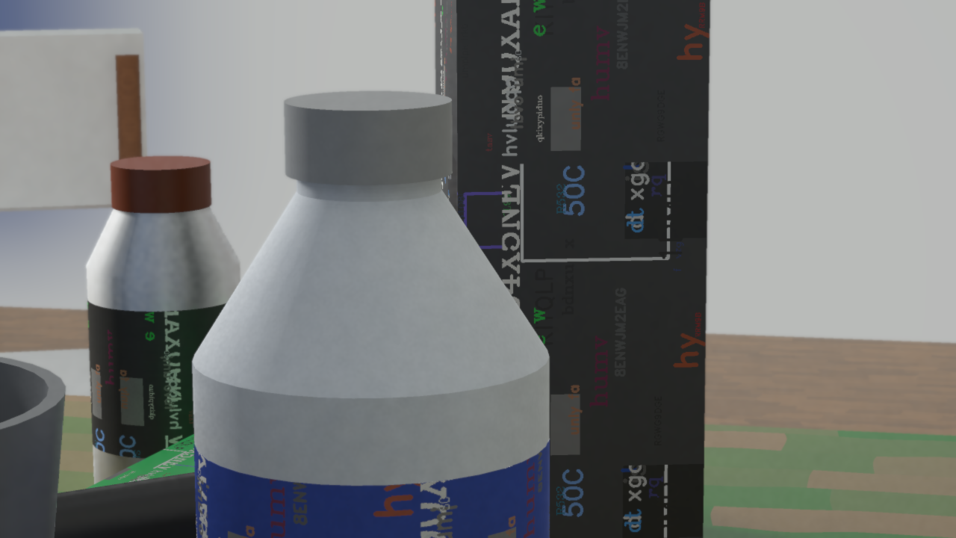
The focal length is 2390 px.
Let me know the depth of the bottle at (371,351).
40.6 centimeters
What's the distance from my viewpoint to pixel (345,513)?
40.7 centimeters
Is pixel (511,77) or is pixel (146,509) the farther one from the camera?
Pixel (511,77)
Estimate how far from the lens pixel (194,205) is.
71.1 centimeters
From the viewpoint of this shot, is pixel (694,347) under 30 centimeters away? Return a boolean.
False
